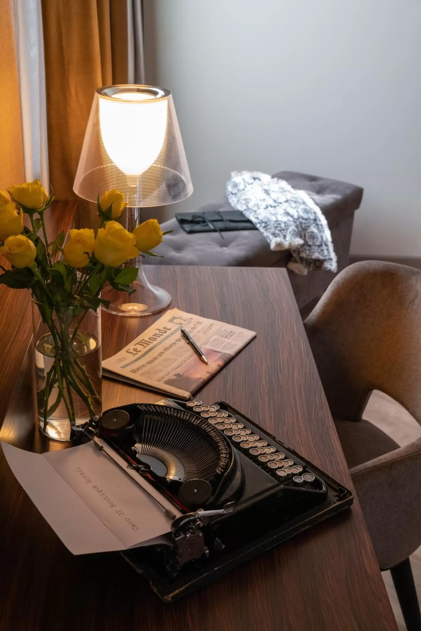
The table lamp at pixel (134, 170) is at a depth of 2055mm.
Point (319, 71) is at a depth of 4001mm.
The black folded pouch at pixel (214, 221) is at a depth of 3430mm.
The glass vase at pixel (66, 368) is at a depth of 1554mm.
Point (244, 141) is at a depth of 4187mm.
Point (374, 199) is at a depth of 4243mm.
